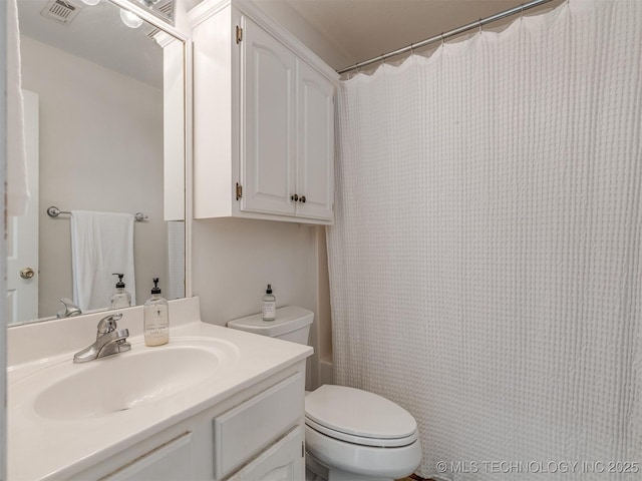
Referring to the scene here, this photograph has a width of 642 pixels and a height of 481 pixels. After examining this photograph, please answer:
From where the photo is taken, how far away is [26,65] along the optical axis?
2.68ft

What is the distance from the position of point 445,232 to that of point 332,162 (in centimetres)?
67

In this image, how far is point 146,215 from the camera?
1.08 metres

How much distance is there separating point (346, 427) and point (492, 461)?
0.73 metres

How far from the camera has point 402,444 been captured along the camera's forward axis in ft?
3.41

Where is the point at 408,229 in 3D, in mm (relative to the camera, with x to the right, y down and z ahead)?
(431, -52, 1491)

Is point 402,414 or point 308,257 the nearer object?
point 402,414

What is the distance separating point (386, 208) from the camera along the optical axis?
155cm

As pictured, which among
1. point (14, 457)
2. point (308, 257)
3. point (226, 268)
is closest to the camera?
point (14, 457)

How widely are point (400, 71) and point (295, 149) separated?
679mm

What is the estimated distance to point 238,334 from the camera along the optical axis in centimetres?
104

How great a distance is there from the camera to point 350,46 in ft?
6.64

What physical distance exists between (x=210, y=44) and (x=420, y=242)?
3.94 ft

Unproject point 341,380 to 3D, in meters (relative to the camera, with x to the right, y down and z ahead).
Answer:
(0.12, 0.79, 1.72)

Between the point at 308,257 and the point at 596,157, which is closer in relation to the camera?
the point at 596,157

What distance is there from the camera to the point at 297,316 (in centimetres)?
146

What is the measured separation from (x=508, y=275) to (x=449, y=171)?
1.68 feet

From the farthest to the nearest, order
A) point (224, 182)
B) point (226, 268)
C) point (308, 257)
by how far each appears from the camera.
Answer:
point (308, 257) → point (226, 268) → point (224, 182)

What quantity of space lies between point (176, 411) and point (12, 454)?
22cm

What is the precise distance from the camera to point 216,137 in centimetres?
112

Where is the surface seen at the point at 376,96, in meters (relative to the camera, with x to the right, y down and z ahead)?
(0.29, -0.74, 1.57)

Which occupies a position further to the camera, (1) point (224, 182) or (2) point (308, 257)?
(2) point (308, 257)

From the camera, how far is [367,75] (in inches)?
64.0
